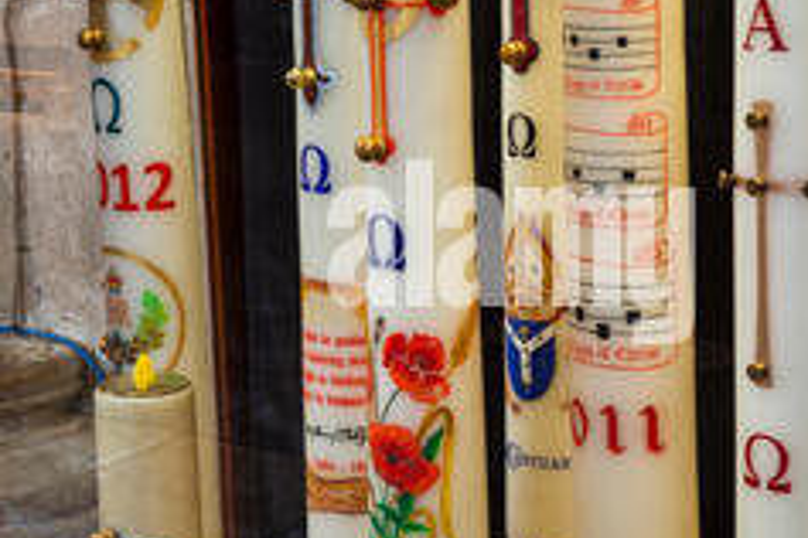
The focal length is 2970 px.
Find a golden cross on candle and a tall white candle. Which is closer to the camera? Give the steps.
Golden cross on candle: pixel (761, 199), depth ≈ 160.8 cm
Tall white candle: pixel (322, 144), depth ≈ 190.8 cm
Comparison: 160.8 < 190.8
Closer to the camera: golden cross on candle
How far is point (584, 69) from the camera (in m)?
1.797
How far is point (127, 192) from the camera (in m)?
1.942
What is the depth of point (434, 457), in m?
1.807
